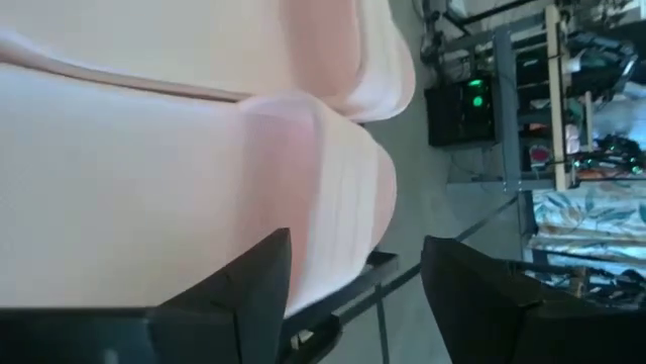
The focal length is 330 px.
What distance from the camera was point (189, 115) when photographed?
0.422ft

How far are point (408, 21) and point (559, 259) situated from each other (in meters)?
4.03

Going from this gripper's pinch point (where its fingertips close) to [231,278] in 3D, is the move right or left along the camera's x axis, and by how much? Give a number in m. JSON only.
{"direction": "left", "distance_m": 0.030}

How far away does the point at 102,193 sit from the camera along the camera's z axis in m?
0.11

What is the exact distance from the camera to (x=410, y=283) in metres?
2.26

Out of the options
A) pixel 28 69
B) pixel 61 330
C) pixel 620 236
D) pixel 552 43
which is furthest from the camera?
pixel 620 236

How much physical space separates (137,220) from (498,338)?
11.7 centimetres

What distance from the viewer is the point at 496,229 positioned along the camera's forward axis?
3.68 meters

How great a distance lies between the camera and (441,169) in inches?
106.74

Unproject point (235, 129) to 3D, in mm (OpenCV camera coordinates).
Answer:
(-39, -24, 143)

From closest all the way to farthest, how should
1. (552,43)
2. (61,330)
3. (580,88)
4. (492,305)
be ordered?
1. (61,330)
2. (492,305)
3. (552,43)
4. (580,88)

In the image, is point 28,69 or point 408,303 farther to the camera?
point 408,303

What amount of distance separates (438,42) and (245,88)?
294.3cm

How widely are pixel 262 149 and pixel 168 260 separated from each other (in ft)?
0.20

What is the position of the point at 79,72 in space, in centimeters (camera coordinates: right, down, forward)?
(-7.6, -3.5, 10.0)

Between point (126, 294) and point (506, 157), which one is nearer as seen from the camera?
point (126, 294)

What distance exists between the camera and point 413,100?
7.905 ft

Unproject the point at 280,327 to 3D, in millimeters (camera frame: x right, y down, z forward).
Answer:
(-12, 39, 90)

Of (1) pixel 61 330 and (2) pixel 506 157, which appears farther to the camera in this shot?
(2) pixel 506 157

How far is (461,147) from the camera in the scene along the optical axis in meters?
2.52

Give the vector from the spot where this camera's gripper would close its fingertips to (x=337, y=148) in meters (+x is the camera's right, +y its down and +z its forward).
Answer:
(-0.005, -0.034, 0.033)

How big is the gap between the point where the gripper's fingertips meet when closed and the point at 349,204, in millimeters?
49

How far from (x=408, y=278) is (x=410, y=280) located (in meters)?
0.04

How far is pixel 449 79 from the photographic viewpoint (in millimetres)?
2699

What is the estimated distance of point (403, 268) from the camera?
2201 millimetres

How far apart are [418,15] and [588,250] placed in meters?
3.92

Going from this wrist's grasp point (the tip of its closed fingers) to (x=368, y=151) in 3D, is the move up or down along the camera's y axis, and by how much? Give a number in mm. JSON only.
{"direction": "up", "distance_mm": 36}
